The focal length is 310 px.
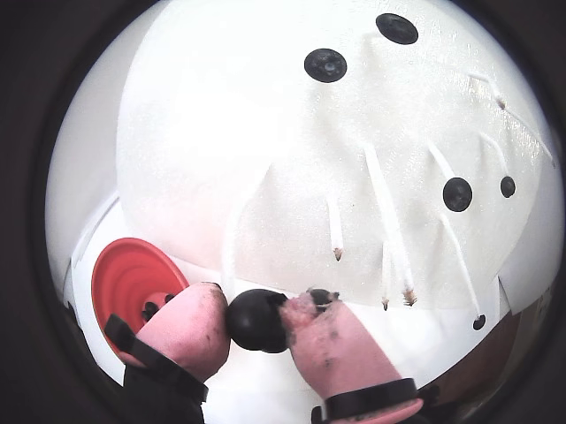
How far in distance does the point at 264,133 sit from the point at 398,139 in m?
0.057

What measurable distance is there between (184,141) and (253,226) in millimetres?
47

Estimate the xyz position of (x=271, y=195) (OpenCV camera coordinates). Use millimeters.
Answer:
(6, -15, 127)

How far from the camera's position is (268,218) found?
0.415 ft

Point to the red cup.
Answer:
[133,283]

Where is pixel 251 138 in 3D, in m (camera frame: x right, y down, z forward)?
(-0.003, -0.039, 0.129)

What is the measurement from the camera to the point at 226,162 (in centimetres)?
12.9

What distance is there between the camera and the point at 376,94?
0.431 ft

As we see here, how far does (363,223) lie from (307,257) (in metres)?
0.028

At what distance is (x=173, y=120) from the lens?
0.436 feet

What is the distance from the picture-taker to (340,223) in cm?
12.8

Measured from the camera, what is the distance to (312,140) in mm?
129

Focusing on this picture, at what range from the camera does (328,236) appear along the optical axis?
127mm

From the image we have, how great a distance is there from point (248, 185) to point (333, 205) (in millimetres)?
36

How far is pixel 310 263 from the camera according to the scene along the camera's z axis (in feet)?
0.415
